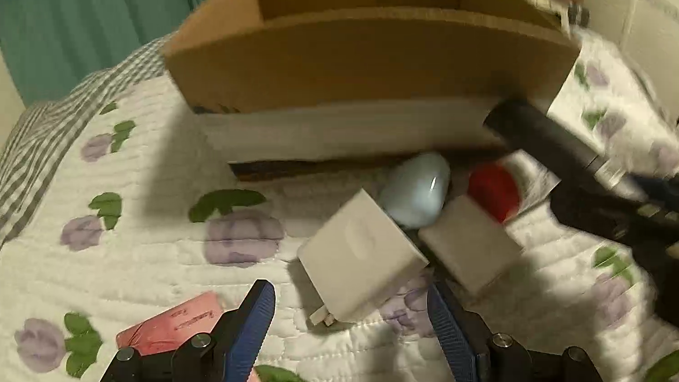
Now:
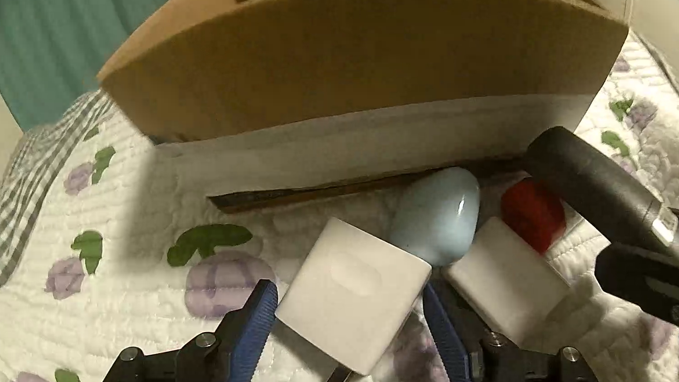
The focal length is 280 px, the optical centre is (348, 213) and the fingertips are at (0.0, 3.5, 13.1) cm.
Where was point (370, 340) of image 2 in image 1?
[362, 293]
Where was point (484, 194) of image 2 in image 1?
[454, 175]
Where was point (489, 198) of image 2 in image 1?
[459, 179]
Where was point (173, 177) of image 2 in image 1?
[193, 150]
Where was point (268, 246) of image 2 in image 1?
[278, 206]
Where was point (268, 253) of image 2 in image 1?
[278, 212]
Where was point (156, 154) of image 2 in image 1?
[174, 130]
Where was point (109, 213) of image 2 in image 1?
[129, 178]
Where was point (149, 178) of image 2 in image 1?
[169, 150]
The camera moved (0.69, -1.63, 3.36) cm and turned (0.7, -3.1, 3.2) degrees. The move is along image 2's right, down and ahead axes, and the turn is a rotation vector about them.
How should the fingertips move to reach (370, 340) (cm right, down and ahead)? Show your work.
Same point in image 1: (362, 293)
Lens distortion: too large to triangulate
Estimated depth ~ 9.6 cm
Right of the camera ~ 0.8 cm
Down from the camera ~ 4.7 cm
From the fingertips = (right, down, depth) - fingertips = (0.8, 4.7, 9.6) - (0.0, 3.5, 13.1) = (0.8, 1.2, -3.5) cm
Between the fingers? maybe
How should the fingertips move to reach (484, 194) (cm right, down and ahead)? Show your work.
Same point in image 1: (454, 175)
Lens distortion: small
Without the rotation = (454, 175) rotated by (-0.7, 3.1, -3.2) degrees = (469, 171)
Shift in y = 171 - 194 = -23 px
Pixels from centre = 171 - 213 = -42 px
Depth = (focal length * move down - pixels from centre * move ahead) / shift = (280 * (-1.63) - (-42) * 3.36) / (-23) = (-456.4 - (-141.12)) / (-23) = -315.28 / (-23) = 13.7 cm
Right of the camera ~ 7.3 cm
Down from the camera ~ -1.0 cm
From the fingertips = (right, down, depth) - fingertips = (7.3, -1.0, 13.7) - (0.0, 3.5, 13.1) = (7.3, -4.5, 0.6) cm
Between the fingers? no
